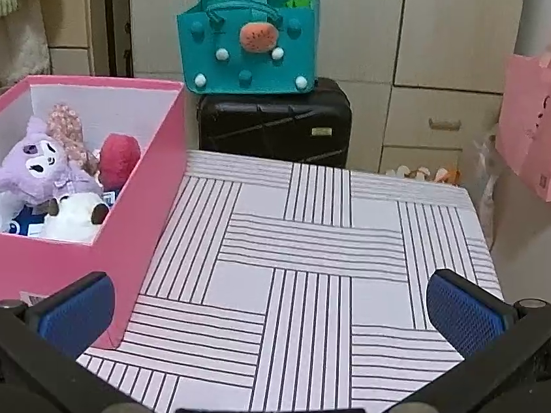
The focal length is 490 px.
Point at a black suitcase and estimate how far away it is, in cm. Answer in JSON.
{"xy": [296, 127], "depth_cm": 107.1}
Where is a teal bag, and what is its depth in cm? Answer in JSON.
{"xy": [274, 53], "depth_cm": 101.7}
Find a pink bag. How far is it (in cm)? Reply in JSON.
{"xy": [546, 92], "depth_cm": 91.2}
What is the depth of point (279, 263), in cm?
44.0
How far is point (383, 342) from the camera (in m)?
0.36
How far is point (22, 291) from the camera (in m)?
0.31
